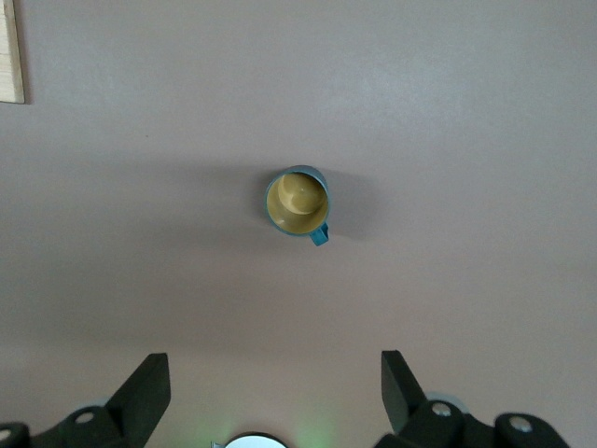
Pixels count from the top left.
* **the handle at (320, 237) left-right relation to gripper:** right
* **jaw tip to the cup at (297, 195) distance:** 15.4 inches
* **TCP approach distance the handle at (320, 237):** 13.5 inches
